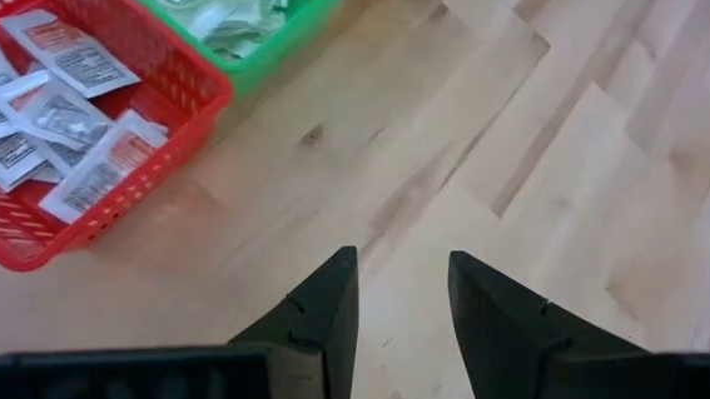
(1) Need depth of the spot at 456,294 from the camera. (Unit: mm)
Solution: 97 millimeters.
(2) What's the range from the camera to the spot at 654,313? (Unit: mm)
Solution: 275 millimeters.
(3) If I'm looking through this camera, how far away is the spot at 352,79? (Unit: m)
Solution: 0.271 meters.
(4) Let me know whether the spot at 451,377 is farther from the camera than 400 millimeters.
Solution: No.
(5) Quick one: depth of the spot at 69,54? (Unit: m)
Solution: 0.225 meters.
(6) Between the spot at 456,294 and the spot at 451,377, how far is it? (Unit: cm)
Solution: 16.2 centimeters.
